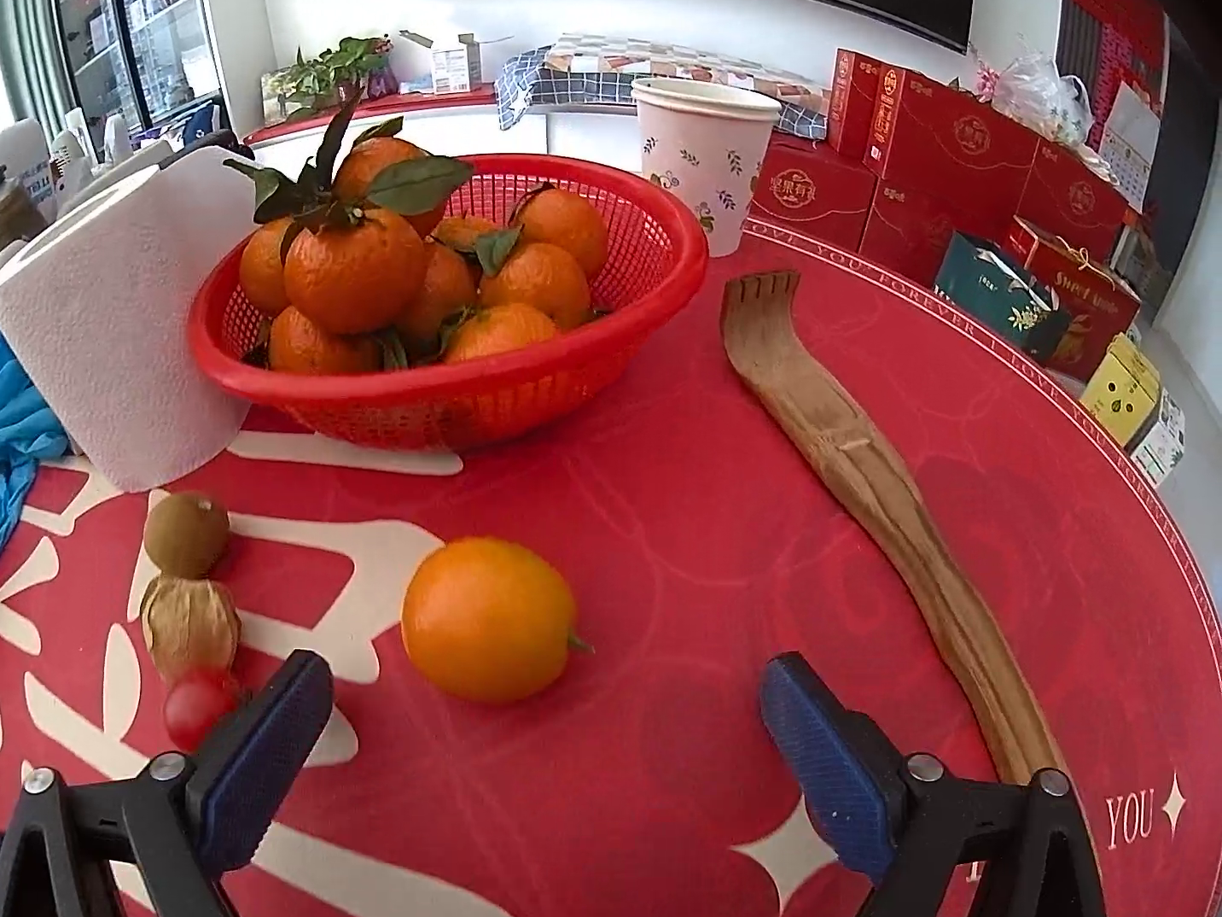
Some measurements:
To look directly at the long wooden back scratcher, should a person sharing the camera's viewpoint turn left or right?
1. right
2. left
1. right
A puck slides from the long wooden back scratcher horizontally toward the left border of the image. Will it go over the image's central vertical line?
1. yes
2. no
1. yes
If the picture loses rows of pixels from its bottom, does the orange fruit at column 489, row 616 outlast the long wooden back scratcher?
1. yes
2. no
2. no
